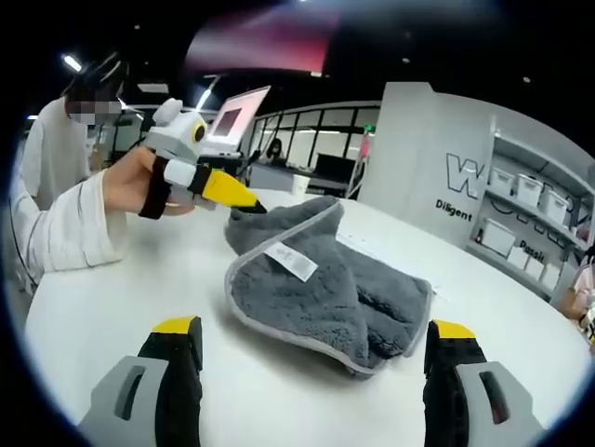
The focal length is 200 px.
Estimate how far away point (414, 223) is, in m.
2.39
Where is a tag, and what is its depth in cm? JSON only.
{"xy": [292, 260], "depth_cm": 20.2}
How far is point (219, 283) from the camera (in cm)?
19.5
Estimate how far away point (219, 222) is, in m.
0.36
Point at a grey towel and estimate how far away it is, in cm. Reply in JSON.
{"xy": [360, 311], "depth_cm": 15.9}
